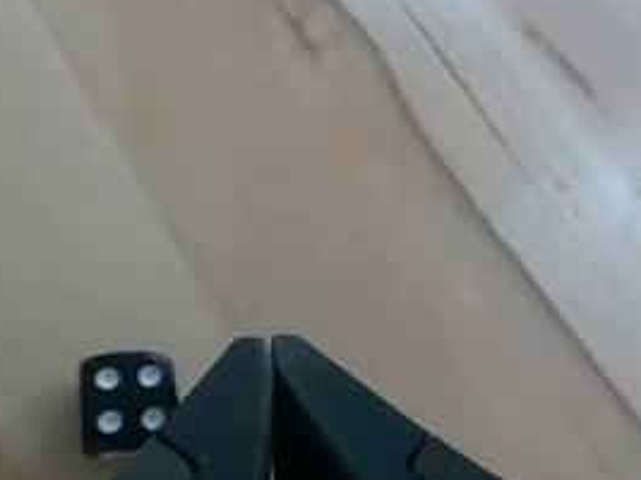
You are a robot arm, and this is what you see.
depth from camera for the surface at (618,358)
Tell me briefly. 5.9 inches.
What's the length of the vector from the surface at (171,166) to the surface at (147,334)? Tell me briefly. Close to 1.2 inches.
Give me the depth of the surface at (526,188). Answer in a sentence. That's 6.2 inches.
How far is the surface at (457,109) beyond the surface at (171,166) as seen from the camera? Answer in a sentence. I'd say 0.9 inches.
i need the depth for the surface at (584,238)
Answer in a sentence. I'd say 6.2 inches.
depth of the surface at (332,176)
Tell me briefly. 5.8 inches, roughly.
